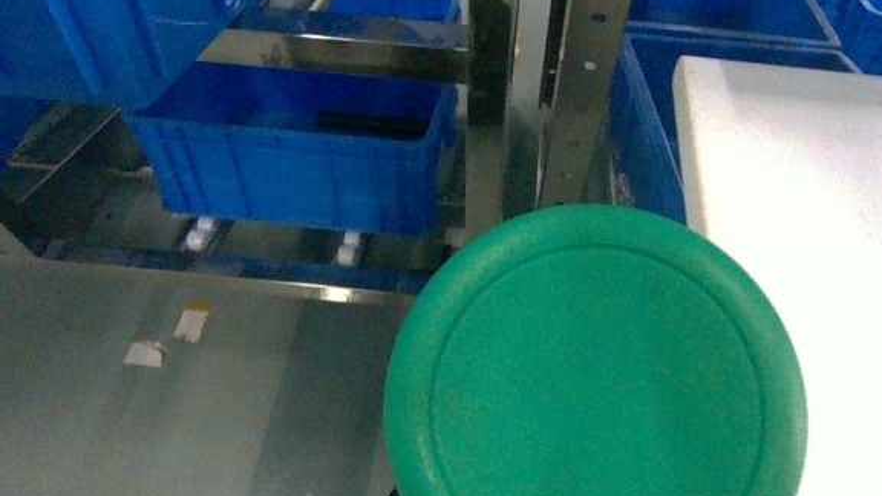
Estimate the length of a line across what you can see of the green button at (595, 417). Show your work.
Actual span: about 4.5 cm
Endpoints: (385, 417), (806, 417)
Span in pixels = 806 - 385 = 421 px
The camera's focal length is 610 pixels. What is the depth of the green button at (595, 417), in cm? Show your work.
Distance from the camera = focal length * actual span / span in pixels = 610 * 4.5 / 421 = 6.5 cm
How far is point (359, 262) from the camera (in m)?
0.90
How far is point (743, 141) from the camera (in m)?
0.38
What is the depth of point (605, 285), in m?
0.07
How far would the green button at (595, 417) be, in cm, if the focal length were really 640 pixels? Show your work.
Distance from the camera = focal length * actual span / span in pixels = 640 * 4.5 / 421 = 6.8 cm
